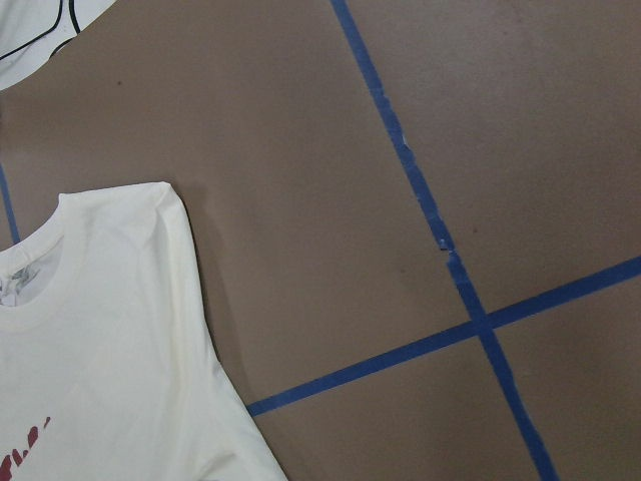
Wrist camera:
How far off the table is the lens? 31.8 cm
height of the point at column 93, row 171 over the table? 0.0 cm
